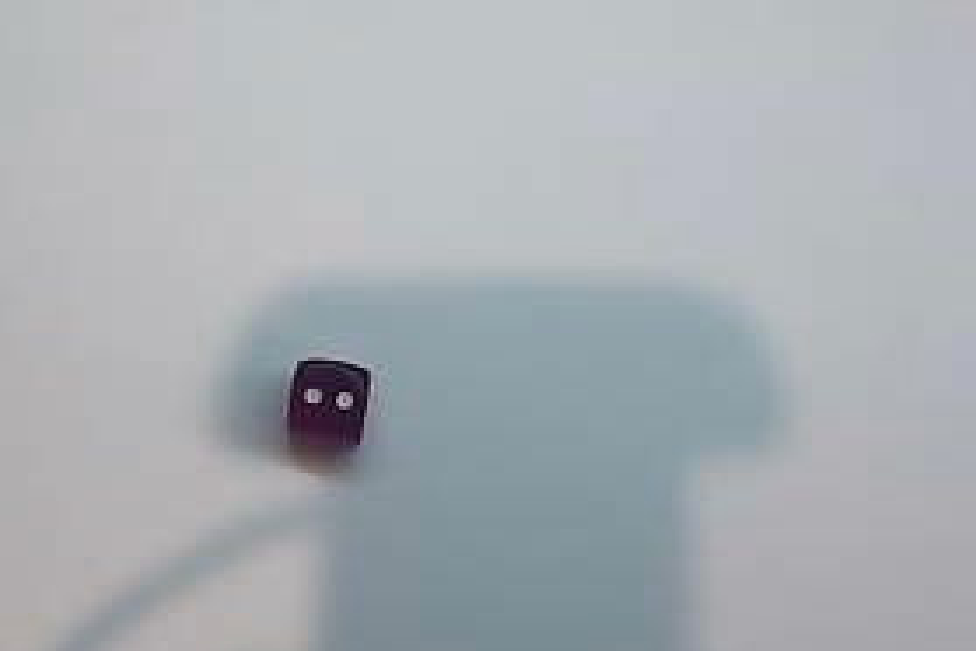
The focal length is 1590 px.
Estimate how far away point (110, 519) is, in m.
0.252
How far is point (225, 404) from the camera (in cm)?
25.8
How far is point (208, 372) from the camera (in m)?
0.259
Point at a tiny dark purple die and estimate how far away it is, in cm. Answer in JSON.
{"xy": [330, 393], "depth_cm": 24.7}
